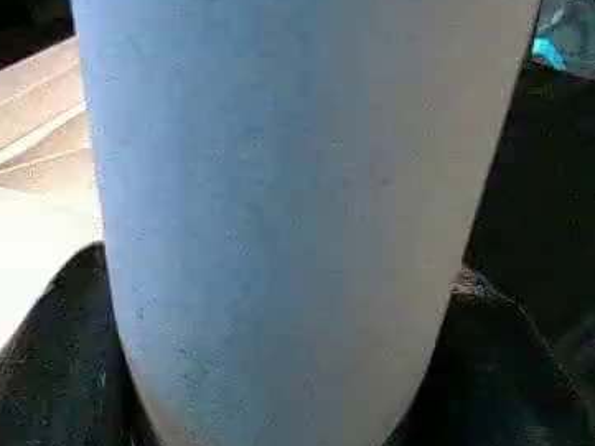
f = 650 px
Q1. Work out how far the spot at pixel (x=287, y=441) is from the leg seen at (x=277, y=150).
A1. They're about 3.5 cm apart.

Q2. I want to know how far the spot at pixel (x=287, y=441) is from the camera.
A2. Looks like 6.9 cm.

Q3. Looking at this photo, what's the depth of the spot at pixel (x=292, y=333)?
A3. Roughly 6.1 cm.

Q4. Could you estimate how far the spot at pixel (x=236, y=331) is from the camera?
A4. Its depth is about 6.0 cm.

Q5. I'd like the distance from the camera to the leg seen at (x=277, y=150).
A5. Depth: 5.0 cm.

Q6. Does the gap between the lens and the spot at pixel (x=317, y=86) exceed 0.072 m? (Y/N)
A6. N

